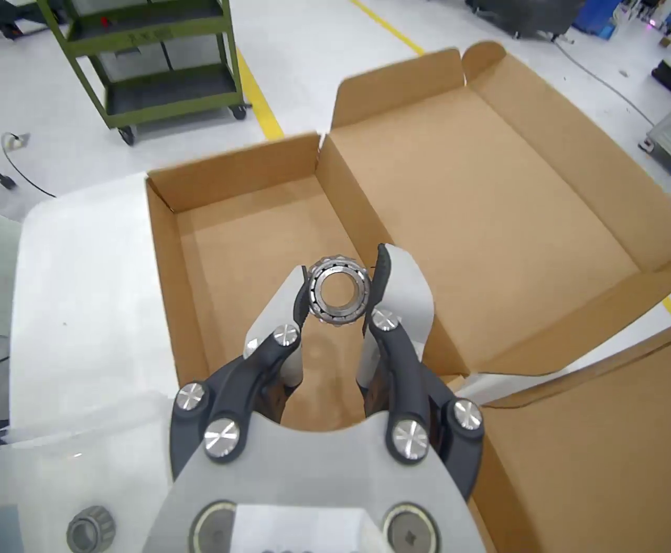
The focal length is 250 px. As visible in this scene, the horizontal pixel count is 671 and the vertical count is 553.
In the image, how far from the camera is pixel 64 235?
30.7cm

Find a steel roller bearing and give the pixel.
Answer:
(338, 290)

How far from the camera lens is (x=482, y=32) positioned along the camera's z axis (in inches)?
86.26

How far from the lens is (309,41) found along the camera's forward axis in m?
1.758

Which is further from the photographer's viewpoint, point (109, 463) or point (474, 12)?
point (474, 12)

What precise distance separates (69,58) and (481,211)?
1453 mm

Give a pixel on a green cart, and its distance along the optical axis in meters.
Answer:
[158, 57], 1.171 meters

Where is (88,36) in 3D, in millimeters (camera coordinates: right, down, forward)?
(-902, -872, 824)

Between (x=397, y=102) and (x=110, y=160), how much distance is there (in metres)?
1.430

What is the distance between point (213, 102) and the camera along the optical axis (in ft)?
3.856

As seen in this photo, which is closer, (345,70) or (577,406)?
(577,406)

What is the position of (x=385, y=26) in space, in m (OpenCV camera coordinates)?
(0.477, -2.039, 1.998)

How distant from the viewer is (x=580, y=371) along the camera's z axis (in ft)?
0.473

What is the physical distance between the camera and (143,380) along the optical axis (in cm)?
24.4

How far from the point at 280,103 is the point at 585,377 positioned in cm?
167.1

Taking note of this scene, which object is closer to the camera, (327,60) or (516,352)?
(516,352)

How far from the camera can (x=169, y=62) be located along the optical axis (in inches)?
47.43

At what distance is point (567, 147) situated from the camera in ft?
0.820

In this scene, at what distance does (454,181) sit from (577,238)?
0.427ft
